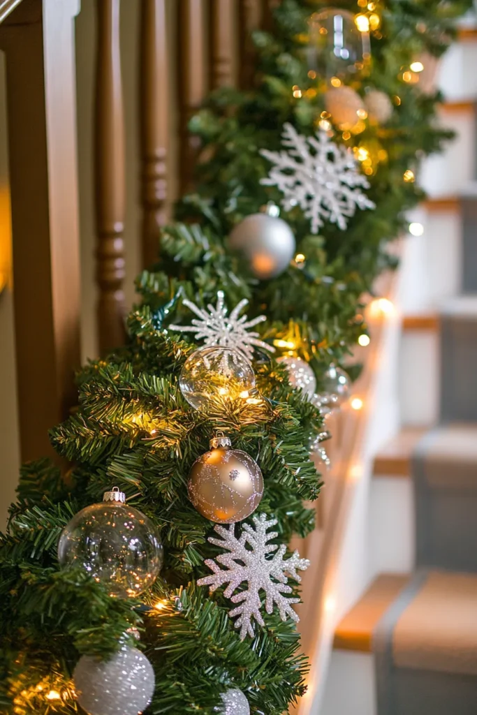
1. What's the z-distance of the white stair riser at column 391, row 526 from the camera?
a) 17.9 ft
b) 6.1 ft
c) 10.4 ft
b)
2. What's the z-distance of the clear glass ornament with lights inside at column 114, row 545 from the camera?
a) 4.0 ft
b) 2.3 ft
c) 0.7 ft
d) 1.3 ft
a)
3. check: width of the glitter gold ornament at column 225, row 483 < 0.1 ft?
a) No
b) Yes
a)
